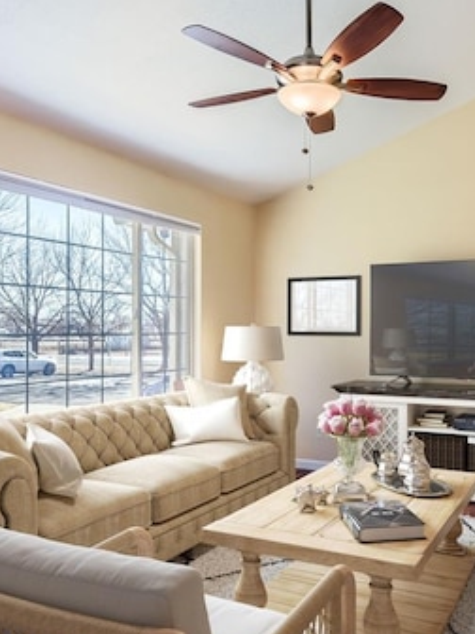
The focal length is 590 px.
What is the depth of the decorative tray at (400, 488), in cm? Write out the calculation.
Opposite edges: (375, 481), (451, 491)
Actual size ≈ 36.3 cm
Apparent size = √((451 − 375)² + (491 − 481)²) = 77 px
Distance from the camera = focal length × actual size ÷ apparent size = 590 × 36.3 ÷ 77 = 278.1 cm
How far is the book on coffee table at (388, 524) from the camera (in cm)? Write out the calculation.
Opposite edges: (343, 523), (422, 520)
Actual size ≈ 29.8 cm
Apparent size = √((422 − 343)² + (523 − 520)²) = 79 px
Distance from the camera = focal length × actual size ÷ apparent size = 590 × 29.8 ÷ 79 = 222.6 cm
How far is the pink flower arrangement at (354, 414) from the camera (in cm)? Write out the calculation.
Opposite edges: (318, 417), (383, 421)
Actual size ≈ 30.7 cm
Apparent size = √((383 − 318)² + (421 − 417)²) = 65 px
Distance from the camera = focal length × actual size ÷ apparent size = 590 × 30.7 ÷ 65 = 278.7 cm
